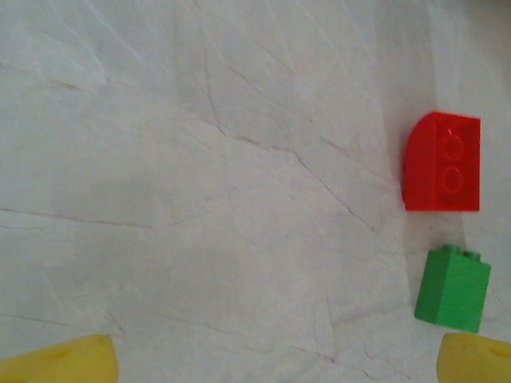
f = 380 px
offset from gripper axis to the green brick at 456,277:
Right by 0.09 meters and down by 0.04 meters.
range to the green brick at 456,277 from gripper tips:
0.14 meters.
